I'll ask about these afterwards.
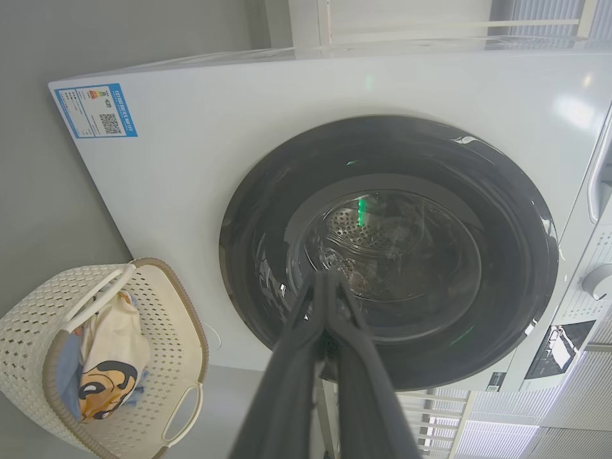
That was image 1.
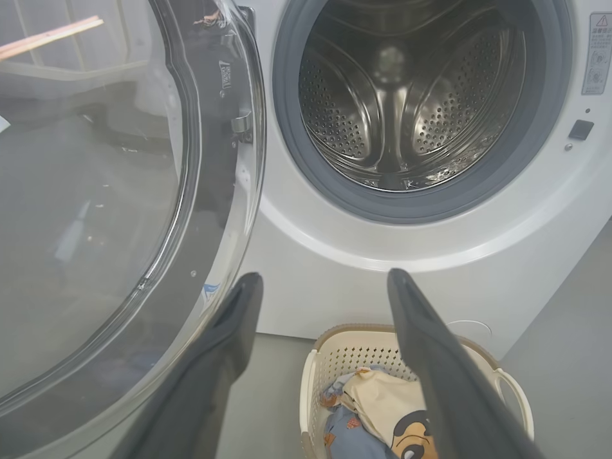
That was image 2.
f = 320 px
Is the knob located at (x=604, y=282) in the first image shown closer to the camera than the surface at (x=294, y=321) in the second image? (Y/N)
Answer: Y
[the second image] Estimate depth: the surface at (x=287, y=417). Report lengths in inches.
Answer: About 19 inches
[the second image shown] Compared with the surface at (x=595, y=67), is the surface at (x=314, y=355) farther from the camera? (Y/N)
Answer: Y
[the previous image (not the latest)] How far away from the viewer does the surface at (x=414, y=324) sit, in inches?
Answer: About 21 inches
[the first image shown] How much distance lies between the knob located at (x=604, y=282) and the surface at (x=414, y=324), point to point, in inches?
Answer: About 11 inches
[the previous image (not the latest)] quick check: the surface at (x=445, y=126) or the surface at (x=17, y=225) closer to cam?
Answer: The surface at (x=445, y=126)
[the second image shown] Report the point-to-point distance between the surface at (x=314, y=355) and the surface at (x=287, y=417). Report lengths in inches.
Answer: About 6 inches
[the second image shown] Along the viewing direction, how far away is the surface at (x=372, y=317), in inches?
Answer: About 21 inches
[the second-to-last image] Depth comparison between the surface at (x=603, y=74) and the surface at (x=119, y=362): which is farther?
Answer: The surface at (x=119, y=362)
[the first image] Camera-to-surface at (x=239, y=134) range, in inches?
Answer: About 15 inches
